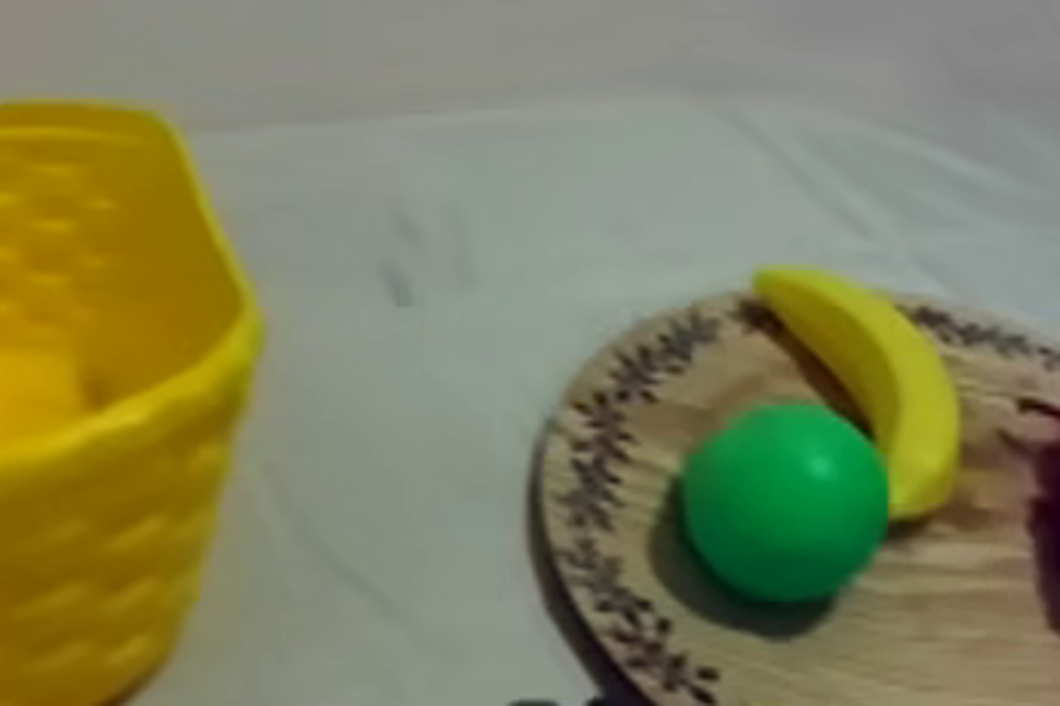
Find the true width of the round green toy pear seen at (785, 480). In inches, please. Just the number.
3
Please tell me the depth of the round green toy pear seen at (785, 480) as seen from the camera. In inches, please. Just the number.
15
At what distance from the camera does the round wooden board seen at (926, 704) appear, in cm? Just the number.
37
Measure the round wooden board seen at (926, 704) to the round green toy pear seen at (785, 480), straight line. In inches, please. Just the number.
3
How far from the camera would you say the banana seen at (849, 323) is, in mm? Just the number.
491
